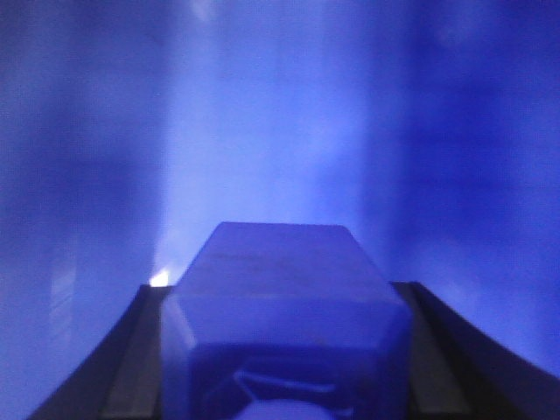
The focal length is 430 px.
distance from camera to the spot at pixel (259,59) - 0.24m
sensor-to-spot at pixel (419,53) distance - 0.24m
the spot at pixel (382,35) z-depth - 0.24m
